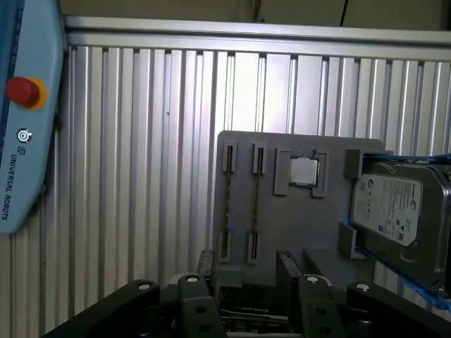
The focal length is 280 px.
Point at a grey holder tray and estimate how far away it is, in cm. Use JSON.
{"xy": [296, 225], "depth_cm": 35.1}
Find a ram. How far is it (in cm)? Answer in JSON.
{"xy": [256, 204], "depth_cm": 34.7}
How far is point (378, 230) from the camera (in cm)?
28.5
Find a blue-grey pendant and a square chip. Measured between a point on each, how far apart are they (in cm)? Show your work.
Blue-grey pendant: at (25, 141), depth ≈ 31.9 cm
Square chip: at (305, 170), depth ≈ 33.7 cm
Gap across the image ≈ 33.1 cm
Depth gap = 33.7 - 31.9 = 1.8 cm
Distance = sqrt(gap across the image^2 + depth gap^2) = sqrt(33.1^2 + 1.8^2) = 33.1 cm
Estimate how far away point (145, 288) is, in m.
0.102
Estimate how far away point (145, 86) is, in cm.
34.9
